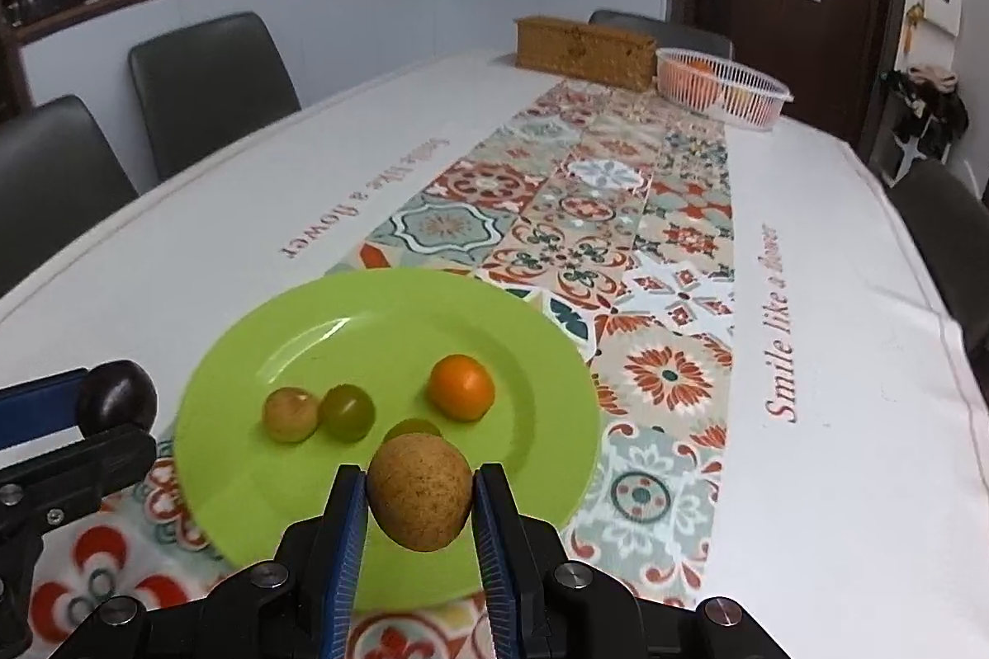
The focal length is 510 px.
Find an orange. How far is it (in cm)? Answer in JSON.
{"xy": [460, 386], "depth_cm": 24.9}
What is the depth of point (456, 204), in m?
0.44
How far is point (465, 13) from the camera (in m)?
1.66
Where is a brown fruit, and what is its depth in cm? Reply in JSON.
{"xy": [418, 479], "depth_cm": 11.4}
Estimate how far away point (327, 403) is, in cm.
24.6
